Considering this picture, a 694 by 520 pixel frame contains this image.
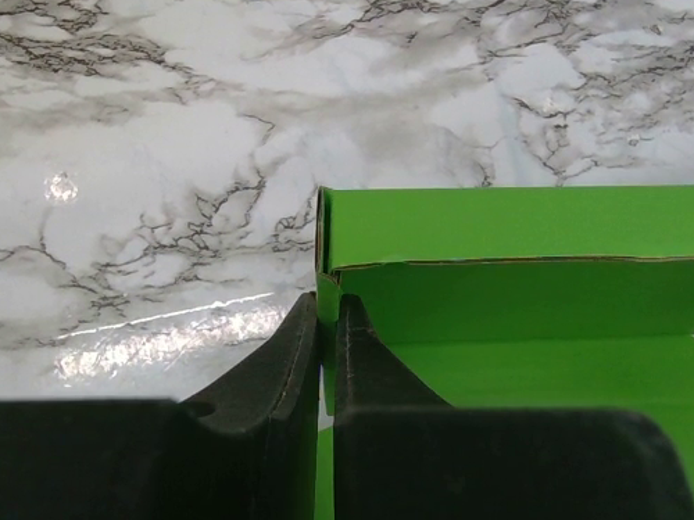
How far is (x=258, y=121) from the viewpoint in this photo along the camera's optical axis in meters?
0.247

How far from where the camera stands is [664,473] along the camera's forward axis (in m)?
0.032

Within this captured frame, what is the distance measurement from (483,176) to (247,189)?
4.25 inches

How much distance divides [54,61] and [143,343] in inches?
5.40

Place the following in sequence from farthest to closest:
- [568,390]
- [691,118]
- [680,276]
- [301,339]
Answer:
[691,118]
[568,390]
[680,276]
[301,339]

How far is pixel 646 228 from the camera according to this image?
0.115 meters

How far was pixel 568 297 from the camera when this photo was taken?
165 millimetres

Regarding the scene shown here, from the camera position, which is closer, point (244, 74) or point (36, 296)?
point (36, 296)

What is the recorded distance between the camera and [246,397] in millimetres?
81

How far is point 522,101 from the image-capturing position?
26.1 centimetres

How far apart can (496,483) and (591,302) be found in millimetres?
152

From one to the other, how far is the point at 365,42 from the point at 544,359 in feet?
0.559

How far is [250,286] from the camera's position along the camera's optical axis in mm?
230

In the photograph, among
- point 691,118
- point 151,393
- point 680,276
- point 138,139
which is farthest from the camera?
point 691,118

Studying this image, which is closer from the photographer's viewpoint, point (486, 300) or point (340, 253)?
point (340, 253)

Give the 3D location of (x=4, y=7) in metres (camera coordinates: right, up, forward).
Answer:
(-0.160, 0.118, 0.250)

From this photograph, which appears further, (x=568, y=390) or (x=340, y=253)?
(x=568, y=390)

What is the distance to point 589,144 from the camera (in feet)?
0.849

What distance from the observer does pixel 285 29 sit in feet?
0.851

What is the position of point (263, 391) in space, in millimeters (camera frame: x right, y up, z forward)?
(-13, -20, 84)

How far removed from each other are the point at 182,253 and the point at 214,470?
19.4cm

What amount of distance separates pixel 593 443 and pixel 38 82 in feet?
0.907

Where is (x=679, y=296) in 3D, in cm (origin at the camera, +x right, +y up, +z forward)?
(10.2, -1.1, 16.4)
